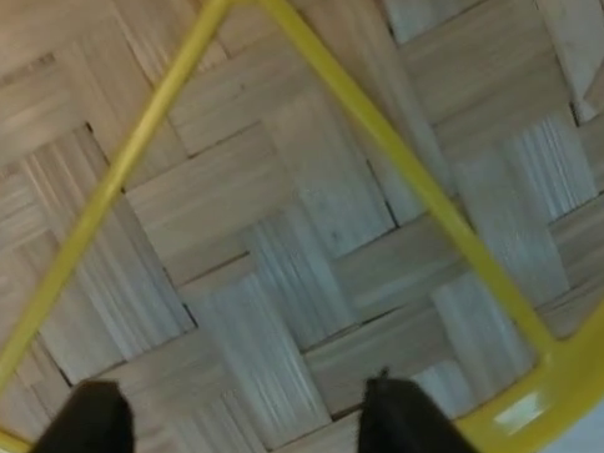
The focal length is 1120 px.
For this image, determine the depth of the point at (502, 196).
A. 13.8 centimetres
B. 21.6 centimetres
B
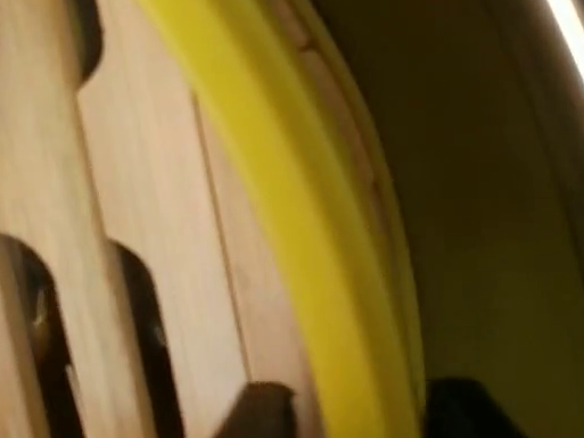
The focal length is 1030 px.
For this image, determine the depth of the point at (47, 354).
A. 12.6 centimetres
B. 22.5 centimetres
A
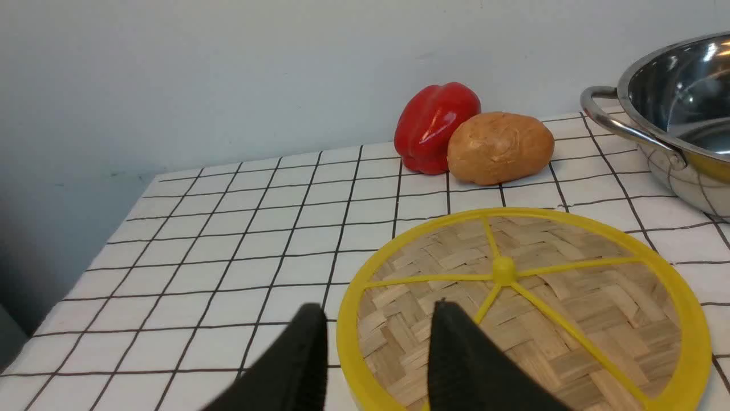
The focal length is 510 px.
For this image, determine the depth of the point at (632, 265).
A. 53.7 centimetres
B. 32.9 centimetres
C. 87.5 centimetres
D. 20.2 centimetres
B
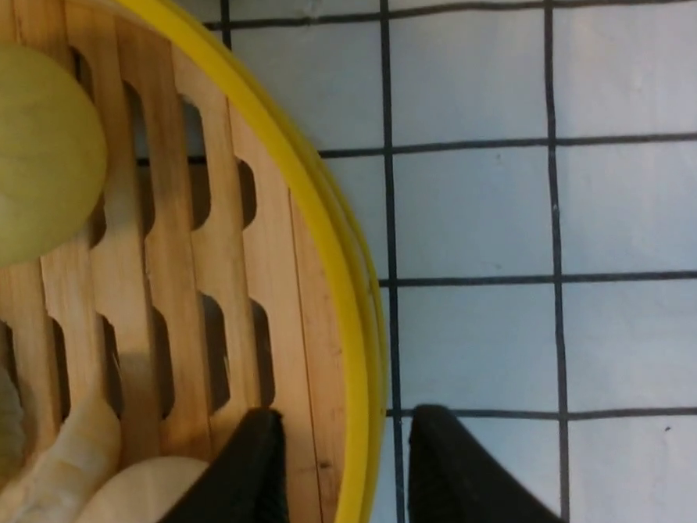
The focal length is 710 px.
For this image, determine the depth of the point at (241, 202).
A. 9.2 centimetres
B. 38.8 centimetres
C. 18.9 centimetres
C
